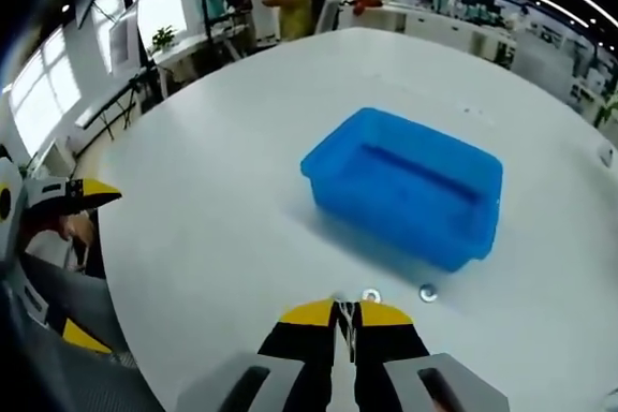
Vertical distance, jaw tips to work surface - 4.5 cm
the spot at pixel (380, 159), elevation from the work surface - 0.0 cm
